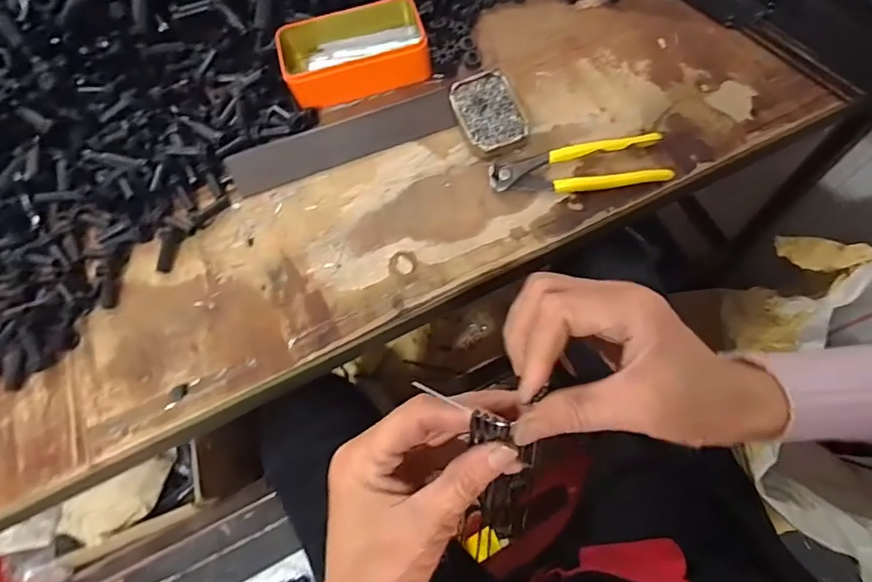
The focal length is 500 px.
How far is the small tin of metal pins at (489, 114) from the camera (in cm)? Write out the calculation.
Opposite edges: (470, 75), (506, 151)
Actual size parallel to the image plane ~ 8.3 cm
Size in the image = sqrt((506 - 470)**2 + (151 - 75)**2) = 84 px
Depth = focal length * actual size / size in the image = 500 * 8.3 / 84 = 49.4 cm
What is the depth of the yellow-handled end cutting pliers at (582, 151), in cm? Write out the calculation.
Opposite edges: (489, 183), (655, 131)
Actual size parallel to the image plane ~ 16.3 cm
Size in the image = sqrt((655 - 489)**2 + (183 - 131)**2) = 174 px
Depth = focal length * actual size / size in the image = 500 * 16.3 / 174 = 46.8 cm
